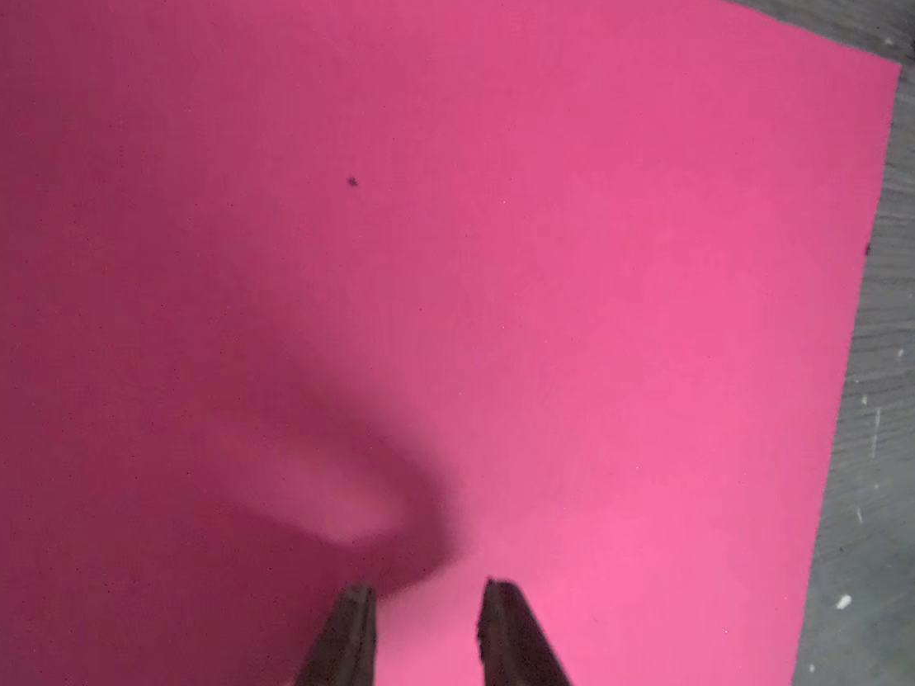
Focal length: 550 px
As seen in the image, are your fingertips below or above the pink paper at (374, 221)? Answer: Below.
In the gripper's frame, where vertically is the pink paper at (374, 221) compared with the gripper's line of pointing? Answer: Up by 6.1 cm.
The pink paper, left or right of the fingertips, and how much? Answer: Left by 0.7 cm.
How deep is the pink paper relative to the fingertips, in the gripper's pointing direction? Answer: 1.9 cm.
